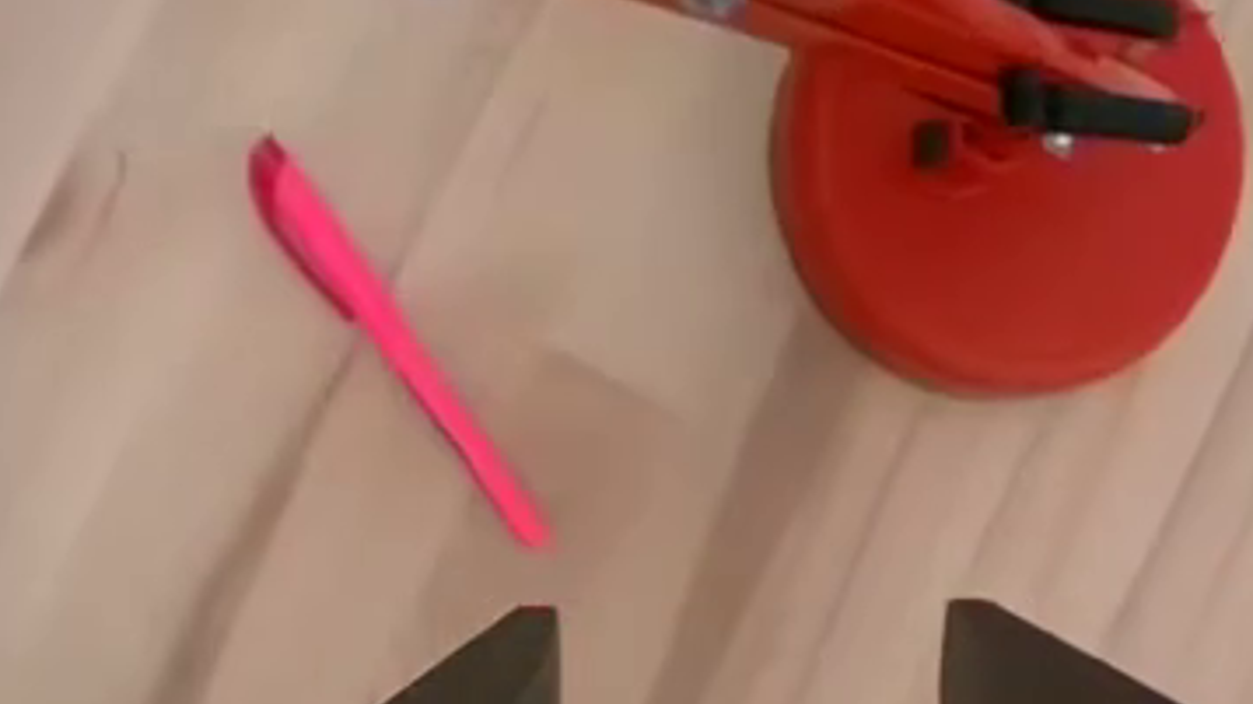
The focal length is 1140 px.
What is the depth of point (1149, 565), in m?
0.377
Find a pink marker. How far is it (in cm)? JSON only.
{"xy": [299, 218], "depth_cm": 32.2}
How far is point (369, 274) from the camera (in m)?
0.326
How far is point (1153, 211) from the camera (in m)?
0.347
